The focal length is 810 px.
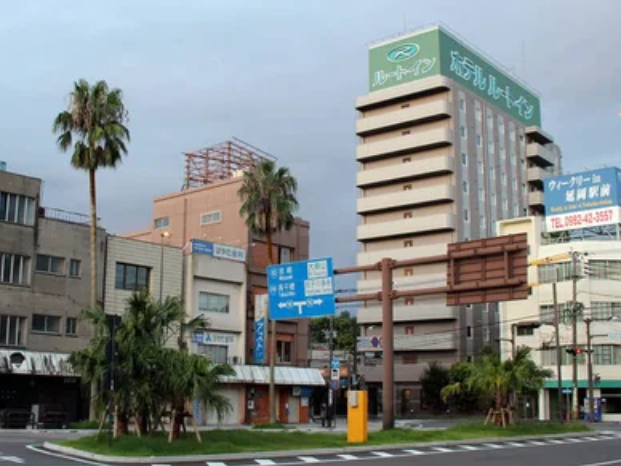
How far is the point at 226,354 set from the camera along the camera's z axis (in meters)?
55.9

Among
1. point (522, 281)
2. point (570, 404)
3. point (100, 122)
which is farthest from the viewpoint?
point (570, 404)

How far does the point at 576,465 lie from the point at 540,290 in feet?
187

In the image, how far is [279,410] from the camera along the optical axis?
57.5 m

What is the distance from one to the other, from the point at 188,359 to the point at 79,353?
376 cm

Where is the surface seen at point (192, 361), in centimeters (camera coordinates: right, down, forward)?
(-379, 413, 2594)

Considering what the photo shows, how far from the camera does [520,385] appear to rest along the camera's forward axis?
4250 centimetres

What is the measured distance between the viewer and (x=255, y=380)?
54875 millimetres

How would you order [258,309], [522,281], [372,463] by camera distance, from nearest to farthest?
[372,463] → [522,281] → [258,309]

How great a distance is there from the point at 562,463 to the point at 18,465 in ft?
54.4

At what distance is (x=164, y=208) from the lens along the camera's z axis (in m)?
75.7

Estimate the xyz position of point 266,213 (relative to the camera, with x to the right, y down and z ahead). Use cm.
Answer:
(-284, -123, 5191)

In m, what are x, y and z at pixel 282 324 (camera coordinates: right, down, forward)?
(-2.11, 6.81, 60.55)

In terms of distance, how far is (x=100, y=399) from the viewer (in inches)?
1021

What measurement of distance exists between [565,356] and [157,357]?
6210 centimetres

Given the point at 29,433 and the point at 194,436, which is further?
the point at 29,433

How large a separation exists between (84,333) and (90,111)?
14192 millimetres

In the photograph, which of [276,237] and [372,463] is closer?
[372,463]

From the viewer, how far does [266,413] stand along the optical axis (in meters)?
56.9

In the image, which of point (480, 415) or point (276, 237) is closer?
point (276, 237)

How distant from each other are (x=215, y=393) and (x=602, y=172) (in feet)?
195

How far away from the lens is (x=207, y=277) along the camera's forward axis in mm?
55454

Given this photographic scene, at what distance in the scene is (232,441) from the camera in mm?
27443
